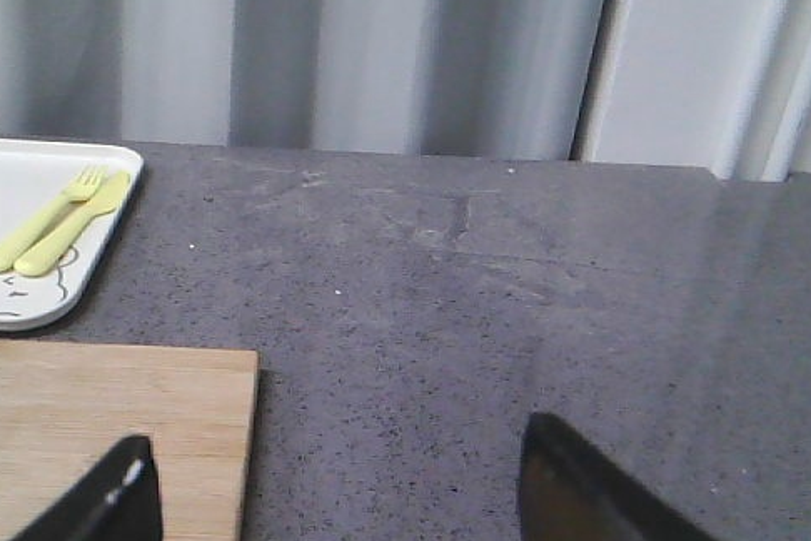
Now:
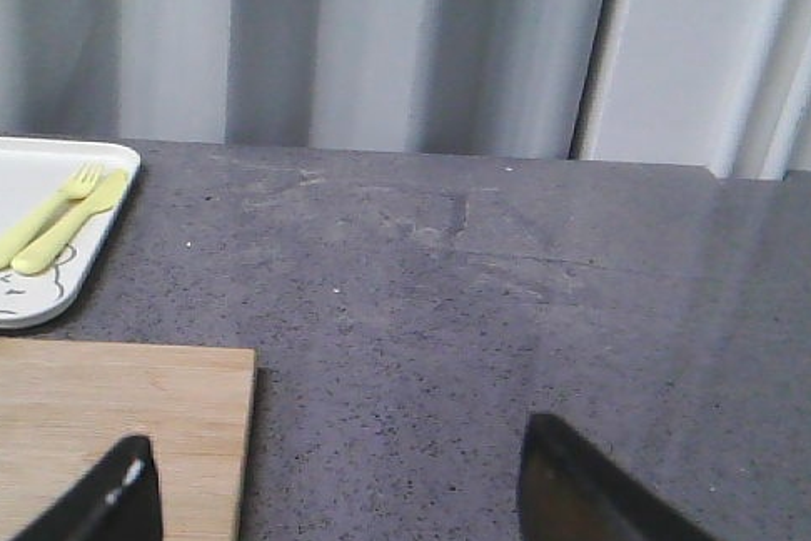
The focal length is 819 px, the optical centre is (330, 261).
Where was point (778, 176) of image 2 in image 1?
[780, 177]
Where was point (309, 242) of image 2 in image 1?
[311, 244]
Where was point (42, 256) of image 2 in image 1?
[45, 258]
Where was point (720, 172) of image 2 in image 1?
[721, 174]
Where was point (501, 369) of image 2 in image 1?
[503, 371]
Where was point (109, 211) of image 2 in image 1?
[112, 213]
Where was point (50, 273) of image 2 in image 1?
[53, 274]
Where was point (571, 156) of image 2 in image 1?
[572, 157]
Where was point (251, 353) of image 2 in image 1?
[253, 354]
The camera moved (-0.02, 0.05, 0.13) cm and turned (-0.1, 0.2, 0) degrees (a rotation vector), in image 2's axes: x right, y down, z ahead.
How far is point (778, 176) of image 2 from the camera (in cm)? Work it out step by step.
Same point in image 1: (780, 177)
Lens distortion: small
With the camera's turn undone = (780, 177) rotated by (0.1, -0.2, 0) degrees = (776, 176)
Shift in x = 776 - 778 = -2 px, too small to triangulate
Estimated depth: about 74.5 cm
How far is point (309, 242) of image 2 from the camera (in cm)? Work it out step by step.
Same point in image 1: (311, 244)
Lens distortion: small
With the camera's turn undone = (311, 244) rotated by (0.1, -0.2, 0) degrees = (308, 243)
Shift in x = 308 - 309 = -1 px, too small to triangulate
Estimated depth: about 60.3 cm
